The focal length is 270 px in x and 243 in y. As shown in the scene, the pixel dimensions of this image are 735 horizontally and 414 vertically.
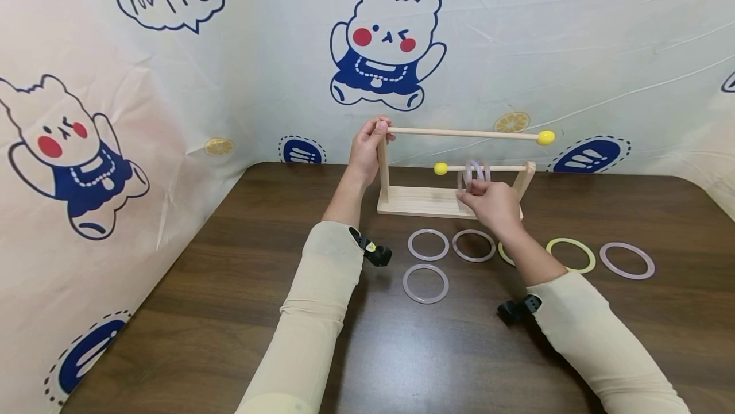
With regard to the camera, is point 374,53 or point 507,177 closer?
point 374,53

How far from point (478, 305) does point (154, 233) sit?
21.57 inches

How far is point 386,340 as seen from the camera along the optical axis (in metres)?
0.380

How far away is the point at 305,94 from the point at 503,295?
53.1 cm

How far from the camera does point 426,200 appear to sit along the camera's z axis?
1.833 feet

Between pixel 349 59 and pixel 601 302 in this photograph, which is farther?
pixel 349 59

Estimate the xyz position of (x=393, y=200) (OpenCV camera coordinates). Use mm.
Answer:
(32, -13, 557)

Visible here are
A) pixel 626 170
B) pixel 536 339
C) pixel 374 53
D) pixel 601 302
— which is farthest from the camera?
pixel 626 170

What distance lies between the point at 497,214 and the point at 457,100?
252 mm

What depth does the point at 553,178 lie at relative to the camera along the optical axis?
0.617 meters

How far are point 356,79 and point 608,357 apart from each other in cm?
55.1

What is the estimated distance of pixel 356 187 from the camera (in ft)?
1.326

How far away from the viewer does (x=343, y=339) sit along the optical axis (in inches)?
15.27

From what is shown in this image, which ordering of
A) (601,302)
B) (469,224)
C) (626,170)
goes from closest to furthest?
(601,302)
(469,224)
(626,170)

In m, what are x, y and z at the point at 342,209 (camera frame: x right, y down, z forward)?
(-0.050, 0.005, 0.383)

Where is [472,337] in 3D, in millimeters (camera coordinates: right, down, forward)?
(132, 202, 376)

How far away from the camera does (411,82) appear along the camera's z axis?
47.3 centimetres

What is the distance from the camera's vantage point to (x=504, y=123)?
0.519 metres

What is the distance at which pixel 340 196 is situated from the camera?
0.390 metres

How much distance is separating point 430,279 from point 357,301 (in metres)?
0.123

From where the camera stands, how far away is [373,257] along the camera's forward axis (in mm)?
376

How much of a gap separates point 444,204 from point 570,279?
0.268m
